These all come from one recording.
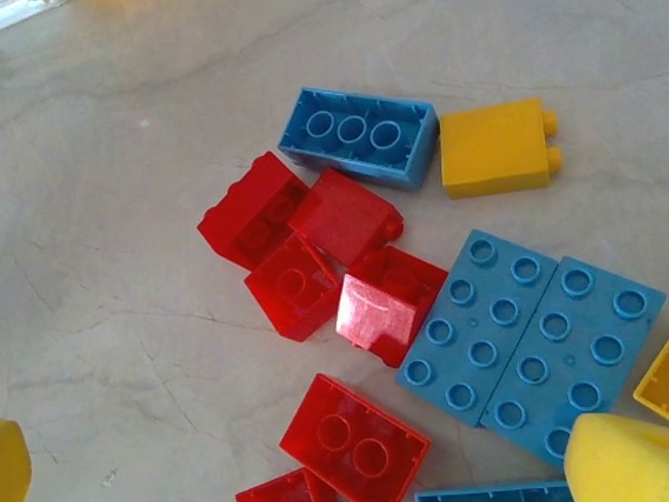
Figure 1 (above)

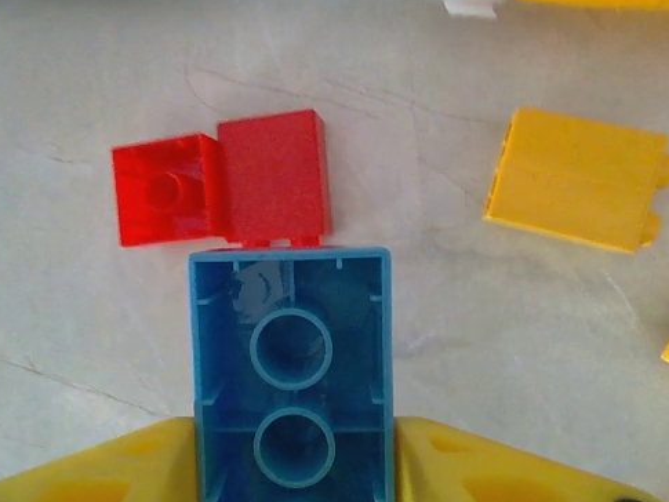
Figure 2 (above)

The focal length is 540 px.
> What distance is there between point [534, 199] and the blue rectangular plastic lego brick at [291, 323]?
9 centimetres.
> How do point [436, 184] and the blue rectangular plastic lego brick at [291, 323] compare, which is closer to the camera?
The blue rectangular plastic lego brick at [291, 323].
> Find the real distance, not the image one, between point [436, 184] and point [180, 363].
11 centimetres.
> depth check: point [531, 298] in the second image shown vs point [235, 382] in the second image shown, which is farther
Point [531, 298] in the second image shown.
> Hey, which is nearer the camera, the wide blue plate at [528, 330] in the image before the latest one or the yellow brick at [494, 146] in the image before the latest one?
The wide blue plate.
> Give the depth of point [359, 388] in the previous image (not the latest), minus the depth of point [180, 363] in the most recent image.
4 centimetres.
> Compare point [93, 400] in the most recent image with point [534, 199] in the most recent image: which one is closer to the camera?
Point [534, 199] in the most recent image.
